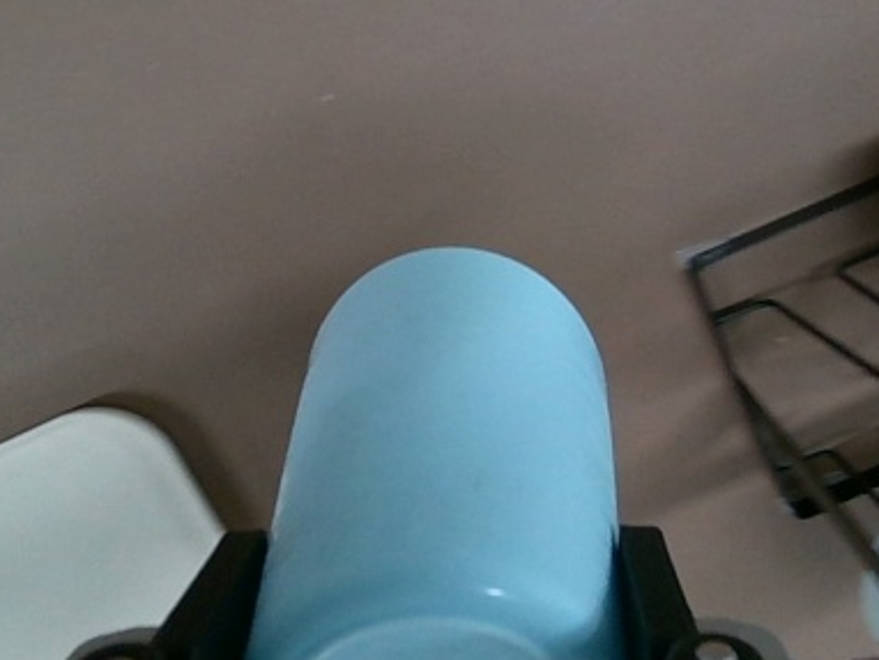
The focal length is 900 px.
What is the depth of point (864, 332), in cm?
38.7
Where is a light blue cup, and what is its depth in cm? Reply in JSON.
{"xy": [438, 624], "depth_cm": 11.2}
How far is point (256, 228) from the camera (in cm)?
36.0
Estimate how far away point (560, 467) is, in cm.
13.9
